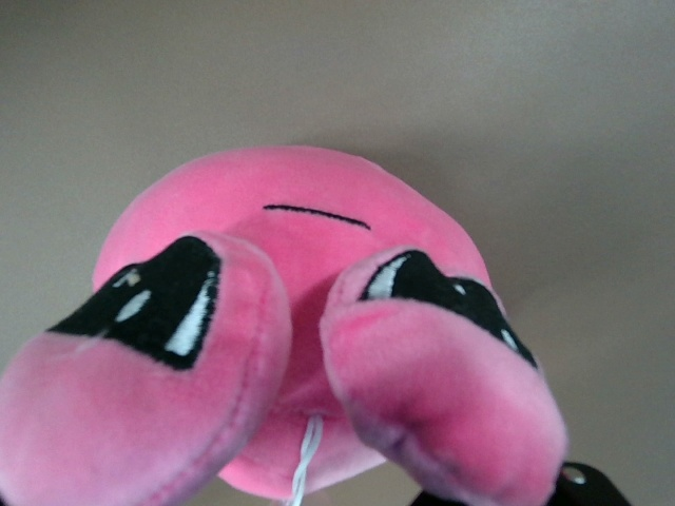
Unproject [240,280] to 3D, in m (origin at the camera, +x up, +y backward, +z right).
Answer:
(-0.007, -0.110, -0.027)

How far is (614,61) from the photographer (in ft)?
0.782

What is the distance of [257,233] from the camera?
147 millimetres

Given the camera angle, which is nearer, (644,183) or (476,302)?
(476,302)

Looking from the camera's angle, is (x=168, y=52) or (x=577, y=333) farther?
(x=577, y=333)

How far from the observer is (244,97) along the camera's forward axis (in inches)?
9.56

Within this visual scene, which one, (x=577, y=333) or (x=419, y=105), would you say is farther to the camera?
(x=577, y=333)

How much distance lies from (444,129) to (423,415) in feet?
0.648

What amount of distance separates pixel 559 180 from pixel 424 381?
0.212 m

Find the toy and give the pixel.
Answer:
(306, 242)

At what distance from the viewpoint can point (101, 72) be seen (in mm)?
240

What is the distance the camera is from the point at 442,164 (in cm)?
24.9

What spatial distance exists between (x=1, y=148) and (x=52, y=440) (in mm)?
250

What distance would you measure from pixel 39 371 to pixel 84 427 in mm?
20

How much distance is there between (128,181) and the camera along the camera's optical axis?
251 millimetres

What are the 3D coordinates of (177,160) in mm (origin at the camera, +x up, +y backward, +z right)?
(58, -249, -99)

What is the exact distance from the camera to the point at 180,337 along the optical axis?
0.309ft

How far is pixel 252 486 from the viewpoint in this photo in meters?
0.145
